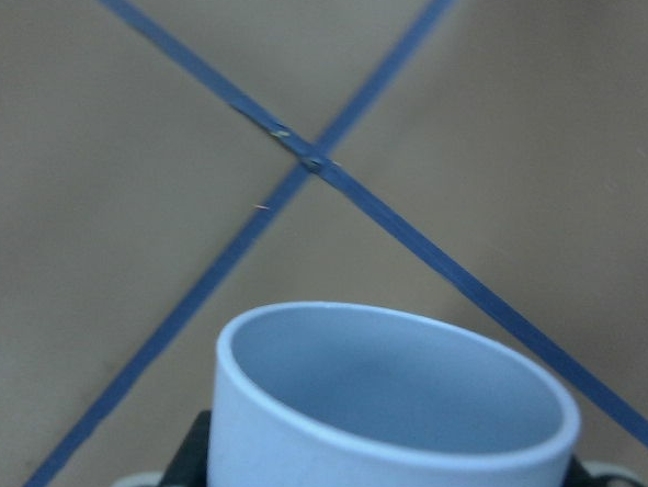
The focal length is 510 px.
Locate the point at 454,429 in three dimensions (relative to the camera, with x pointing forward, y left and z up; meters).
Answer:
(0.151, -0.039, -0.055)

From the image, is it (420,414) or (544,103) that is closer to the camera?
(420,414)

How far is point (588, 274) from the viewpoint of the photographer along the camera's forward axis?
249mm

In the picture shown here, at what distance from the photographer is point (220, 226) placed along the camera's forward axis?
25.9 centimetres

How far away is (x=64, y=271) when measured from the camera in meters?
0.262

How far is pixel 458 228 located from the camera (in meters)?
0.253

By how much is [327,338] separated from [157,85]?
177mm

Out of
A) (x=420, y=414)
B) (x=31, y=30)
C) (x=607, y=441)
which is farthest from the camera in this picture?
(x=31, y=30)

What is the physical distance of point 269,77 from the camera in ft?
0.866

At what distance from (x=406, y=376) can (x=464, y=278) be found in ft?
0.346

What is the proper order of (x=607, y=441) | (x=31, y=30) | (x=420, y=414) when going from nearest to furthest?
1. (x=420, y=414)
2. (x=607, y=441)
3. (x=31, y=30)

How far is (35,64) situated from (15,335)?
144mm

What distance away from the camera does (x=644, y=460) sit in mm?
241

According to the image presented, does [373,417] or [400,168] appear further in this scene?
[400,168]

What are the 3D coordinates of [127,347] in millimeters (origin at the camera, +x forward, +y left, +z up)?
(257, 99, -52)

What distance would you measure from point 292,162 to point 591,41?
6.44 inches

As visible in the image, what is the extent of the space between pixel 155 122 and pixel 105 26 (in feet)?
0.198

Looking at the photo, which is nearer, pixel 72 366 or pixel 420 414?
pixel 420 414

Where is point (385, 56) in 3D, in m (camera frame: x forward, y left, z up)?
(0.262, -0.032, 0.096)

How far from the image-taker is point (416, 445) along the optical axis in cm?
15.3

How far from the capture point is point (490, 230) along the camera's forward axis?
9.95 inches

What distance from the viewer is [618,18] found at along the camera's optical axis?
0.257 m

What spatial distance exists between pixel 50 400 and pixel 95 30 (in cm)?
19.5
